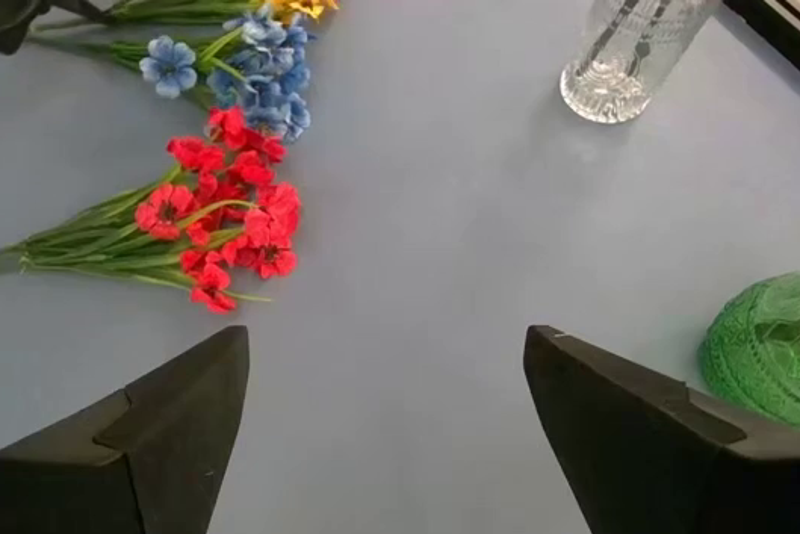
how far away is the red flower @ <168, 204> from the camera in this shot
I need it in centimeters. 30 centimeters
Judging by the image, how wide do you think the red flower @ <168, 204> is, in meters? 0.02 meters
